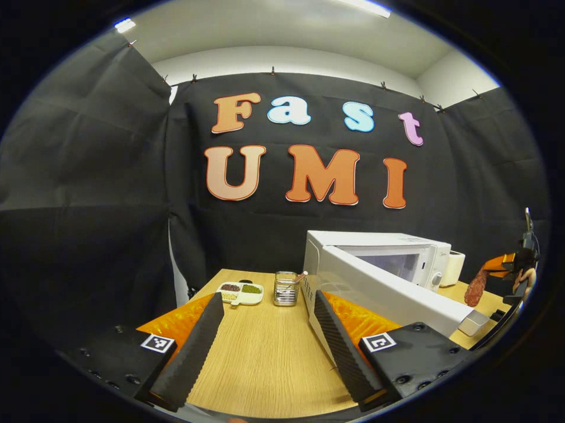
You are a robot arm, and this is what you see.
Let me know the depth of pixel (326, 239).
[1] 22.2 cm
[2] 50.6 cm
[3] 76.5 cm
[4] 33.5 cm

2

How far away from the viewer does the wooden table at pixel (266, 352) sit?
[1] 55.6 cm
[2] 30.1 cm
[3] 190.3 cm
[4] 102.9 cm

2

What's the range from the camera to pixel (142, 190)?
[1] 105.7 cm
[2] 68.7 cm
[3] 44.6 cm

2

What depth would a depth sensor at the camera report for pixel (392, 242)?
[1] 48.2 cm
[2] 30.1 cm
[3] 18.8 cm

1

